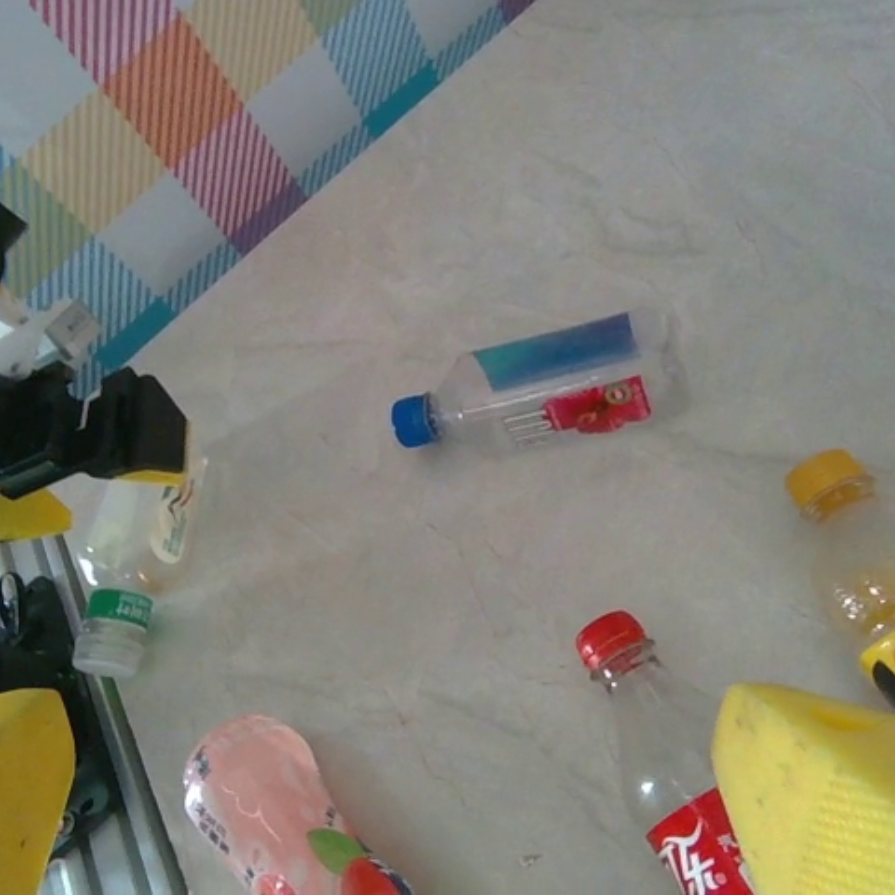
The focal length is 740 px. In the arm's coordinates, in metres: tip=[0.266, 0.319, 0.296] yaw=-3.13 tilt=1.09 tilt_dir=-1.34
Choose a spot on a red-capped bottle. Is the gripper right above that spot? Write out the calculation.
Red-capped bottle: at (631, 720)
Going straight down, the gripper lands at: (652, 869)
Gap right in the picture: about 0.004 m
Gap up in the picture: about 0.060 m
Picture right, in the arm's axes = (cos(yaw), sin(yaw)) = (cos(-3.13), sin(-3.13)) = (-1.000, -0.012)
Picture up, in the arm's axes = (-sin(yaw), cos(yaw)) = (0.012, -1.000)
Move = gap right * picture right + gap up * picture up = 0.004 * (-1.000, -0.012) + 0.060 * (0.012, -1.000) = (-0.003, -0.060) m
Goal = tip + move = (0.266, 0.319) + (-0.003, -0.060) = (0.263, 0.259) m
Distance to move = sqrt((-0.003)^2 + (-0.060)^2) = 0.060 m
Lined up (within 0.02 m)? 0.060 >= 0.02, so no
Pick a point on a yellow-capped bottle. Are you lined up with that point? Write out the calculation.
Yellow-capped bottle: at (858, 541)
Going straight down, the gripper lands at: (652, 869)
Gap right in the picture: about 0.111 m
Gap up in the picture: about 0.113 m
Picture right, in the arm's axes = (cos(yaw), sin(yaw)) = (cos(-3.13), sin(-3.13)) = (-1.000, -0.012)
Picture up, in the arm's axes = (-sin(yaw), cos(yaw)) = (0.012, -1.000)
Move = gap right * picture right + gap up * picture up = 0.111 * (-1.000, -0.012) + 0.113 * (0.012, -1.000) = (-0.110, -0.114) m
Goal = tip + move = (0.266, 0.319) + (-0.110, -0.114) = (0.156, 0.205) m
Distance to move = sqrt((-0.110)^2 + (-0.114)^2) = 0.158 m
Lined up (within 0.02 m)? 0.158 >= 0.02, so no
